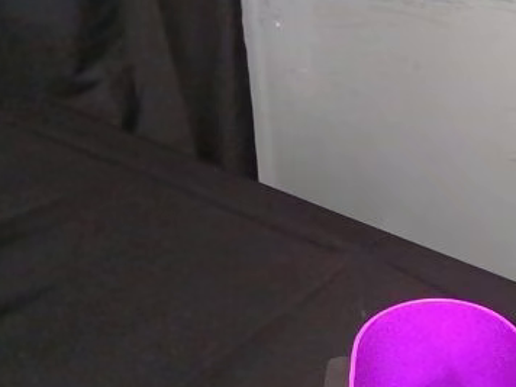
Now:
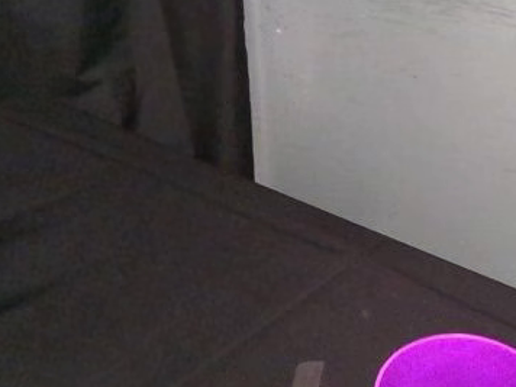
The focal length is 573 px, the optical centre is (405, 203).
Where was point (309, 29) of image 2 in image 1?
[308, 22]
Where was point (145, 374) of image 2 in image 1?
[136, 383]
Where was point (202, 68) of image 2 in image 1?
[201, 65]
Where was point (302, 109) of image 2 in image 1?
[303, 104]
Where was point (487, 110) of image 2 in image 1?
[491, 100]
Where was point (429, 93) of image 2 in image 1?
[432, 84]
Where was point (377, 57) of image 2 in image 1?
[378, 48]
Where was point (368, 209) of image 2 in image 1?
[374, 204]
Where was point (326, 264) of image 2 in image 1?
[325, 263]
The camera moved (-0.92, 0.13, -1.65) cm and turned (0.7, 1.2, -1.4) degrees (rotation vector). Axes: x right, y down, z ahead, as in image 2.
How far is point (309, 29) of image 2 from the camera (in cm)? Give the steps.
Match in image 1: (308, 22)
Lens distortion: small
With the camera's turn undone = (308, 22) rotated by (-0.7, -1.2, 1.4) degrees = (300, 27)
Disparity in x = 300 - 309 = -9 px, too small to triangulate
Estimated depth ≈ 82.6 cm
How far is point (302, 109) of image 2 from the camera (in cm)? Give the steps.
Match in image 1: (303, 104)
Lens distortion: small
With the camera's turn undone = (303, 104) rotated by (-0.7, -1.2, 1.4) degrees = (293, 108)
Disparity in x = 293 - 302 = -9 px, too small to triangulate
Estimated depth ≈ 89.5 cm
